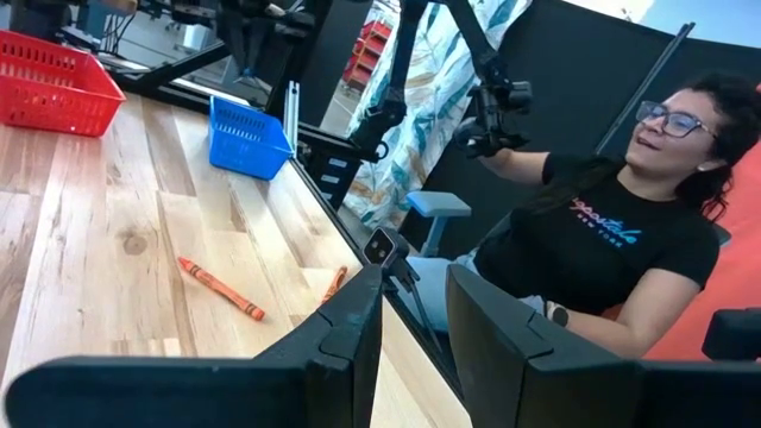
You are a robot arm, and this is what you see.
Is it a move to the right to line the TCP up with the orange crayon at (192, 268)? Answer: no
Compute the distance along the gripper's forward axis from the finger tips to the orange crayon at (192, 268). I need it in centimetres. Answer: Still 21.0 cm.
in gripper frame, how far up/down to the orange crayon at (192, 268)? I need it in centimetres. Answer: The gripper should go 10.5 cm down.
